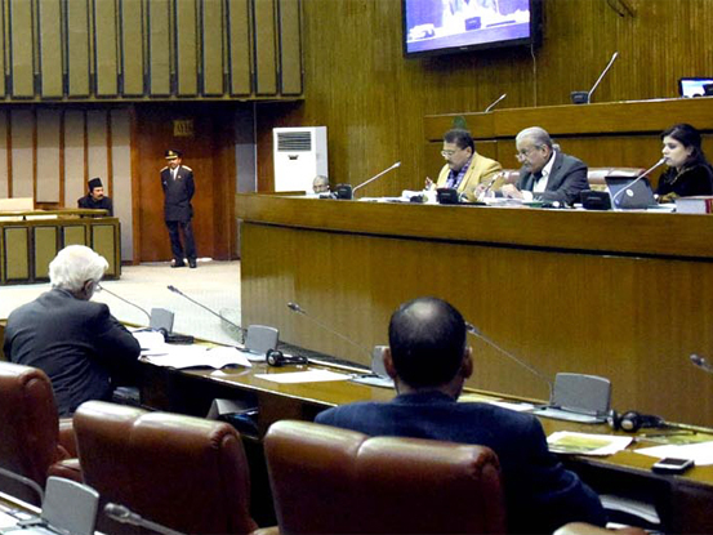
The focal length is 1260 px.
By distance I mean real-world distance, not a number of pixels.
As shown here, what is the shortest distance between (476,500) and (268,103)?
566 inches

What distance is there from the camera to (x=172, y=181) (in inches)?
617

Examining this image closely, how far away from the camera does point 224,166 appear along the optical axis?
16793 mm

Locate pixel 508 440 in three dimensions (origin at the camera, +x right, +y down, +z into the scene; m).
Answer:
(0.33, 0.37, 2.71)

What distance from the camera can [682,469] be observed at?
2.94m

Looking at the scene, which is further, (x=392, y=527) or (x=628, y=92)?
(x=628, y=92)

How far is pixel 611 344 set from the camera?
5686 mm

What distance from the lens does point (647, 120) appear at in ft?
28.0

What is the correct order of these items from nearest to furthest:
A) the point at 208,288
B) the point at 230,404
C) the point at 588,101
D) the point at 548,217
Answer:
the point at 230,404 < the point at 548,217 < the point at 588,101 < the point at 208,288

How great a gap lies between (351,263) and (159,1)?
8.21 metres

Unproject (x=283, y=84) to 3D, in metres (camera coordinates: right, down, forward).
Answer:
(-0.91, -2.28, 15.60)

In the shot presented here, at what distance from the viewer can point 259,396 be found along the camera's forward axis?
171 inches

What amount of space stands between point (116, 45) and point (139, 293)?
3.77 metres

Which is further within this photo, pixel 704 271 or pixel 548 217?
pixel 548 217

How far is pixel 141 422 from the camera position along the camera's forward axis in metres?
2.98

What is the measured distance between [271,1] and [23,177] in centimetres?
385

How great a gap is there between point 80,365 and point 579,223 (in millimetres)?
2425

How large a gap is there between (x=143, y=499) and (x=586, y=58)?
333 inches

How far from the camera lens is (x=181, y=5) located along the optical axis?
15355 millimetres

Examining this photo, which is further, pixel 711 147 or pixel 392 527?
pixel 711 147

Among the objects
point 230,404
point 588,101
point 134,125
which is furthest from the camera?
point 134,125

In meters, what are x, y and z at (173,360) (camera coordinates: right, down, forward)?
(-0.73, 0.37, 5.01)

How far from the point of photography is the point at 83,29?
49.4 feet
